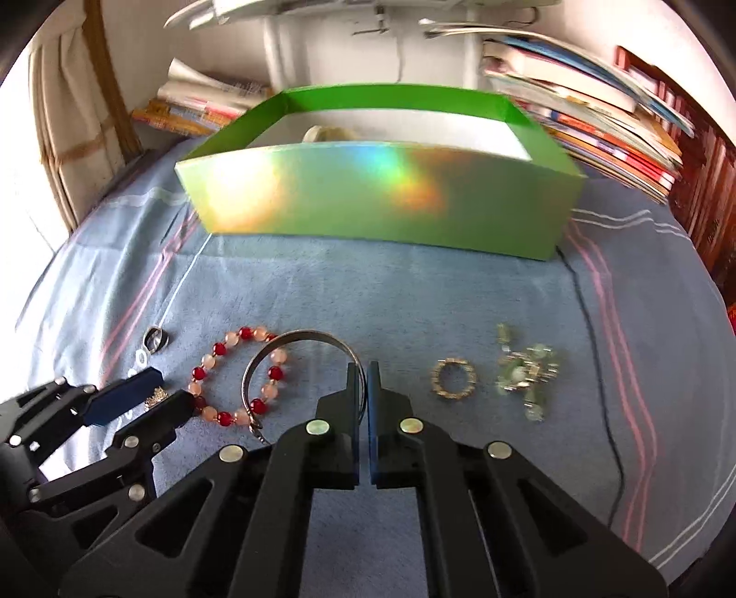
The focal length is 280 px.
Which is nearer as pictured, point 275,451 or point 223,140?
point 275,451

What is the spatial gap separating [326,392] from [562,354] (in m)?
0.13

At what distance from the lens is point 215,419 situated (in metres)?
0.12

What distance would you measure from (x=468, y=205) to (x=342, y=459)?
0.15m

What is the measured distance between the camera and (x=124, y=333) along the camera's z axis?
161 millimetres

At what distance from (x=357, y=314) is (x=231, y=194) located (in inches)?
4.88

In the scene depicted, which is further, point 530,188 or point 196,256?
point 196,256

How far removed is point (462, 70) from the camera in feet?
1.24

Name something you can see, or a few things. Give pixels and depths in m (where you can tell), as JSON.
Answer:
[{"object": "bangle", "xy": [299, 334]}, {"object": "black cable", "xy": [591, 332]}, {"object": "box", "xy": [368, 193], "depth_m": 0.162}, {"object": "bracelet", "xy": [199, 373]}, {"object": "green bead charm", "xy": [525, 373], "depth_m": 0.121}, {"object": "gold ring", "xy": [437, 382]}]

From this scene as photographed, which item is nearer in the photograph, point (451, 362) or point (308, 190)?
point (451, 362)

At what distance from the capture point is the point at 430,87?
245 mm

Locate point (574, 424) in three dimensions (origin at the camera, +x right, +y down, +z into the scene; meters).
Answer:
(0.111, 0.066, 0.107)

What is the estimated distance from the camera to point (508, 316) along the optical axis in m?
0.15

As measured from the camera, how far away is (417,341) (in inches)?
5.82

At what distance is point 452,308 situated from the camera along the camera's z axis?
0.518 ft

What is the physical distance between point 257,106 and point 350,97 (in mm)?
109

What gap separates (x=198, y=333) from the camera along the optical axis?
159 millimetres

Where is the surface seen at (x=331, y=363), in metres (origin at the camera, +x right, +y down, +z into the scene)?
(-0.017, 0.033, 0.143)
